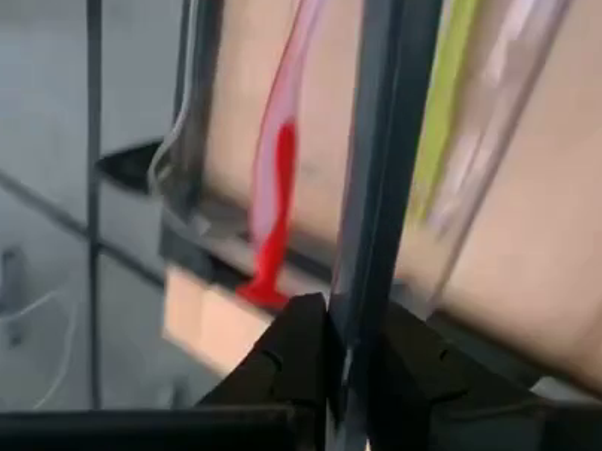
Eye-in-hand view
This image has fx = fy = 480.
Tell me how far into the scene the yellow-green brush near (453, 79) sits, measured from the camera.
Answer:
That's 26.6 cm.
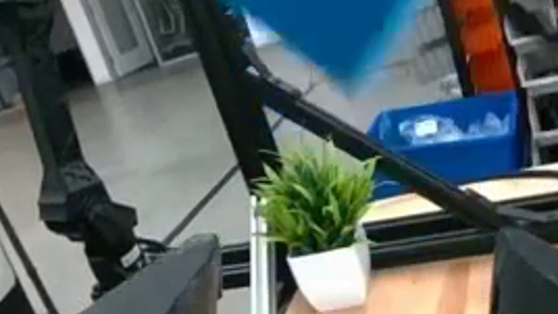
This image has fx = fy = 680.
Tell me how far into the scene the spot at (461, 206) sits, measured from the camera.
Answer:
That's 64.9 cm.
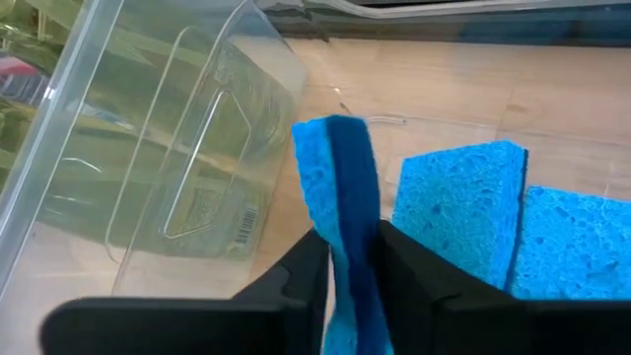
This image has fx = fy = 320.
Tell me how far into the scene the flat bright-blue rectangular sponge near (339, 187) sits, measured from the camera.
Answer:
That's 8.5 cm.
